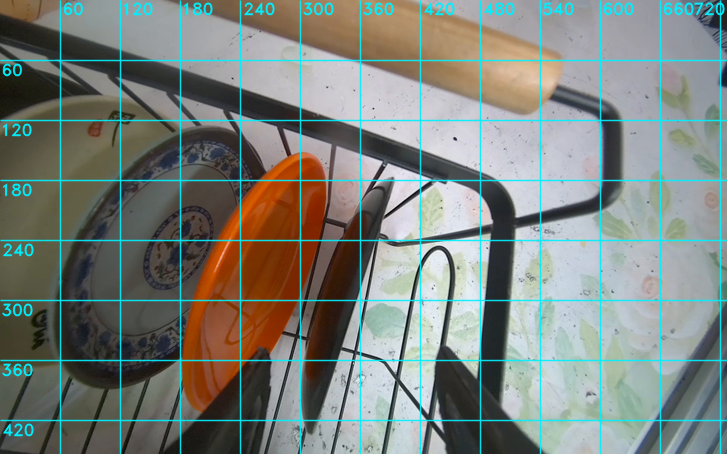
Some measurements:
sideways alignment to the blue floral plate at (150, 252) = Left by 11.3 cm
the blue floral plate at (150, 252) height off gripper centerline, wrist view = Up by 0.8 cm
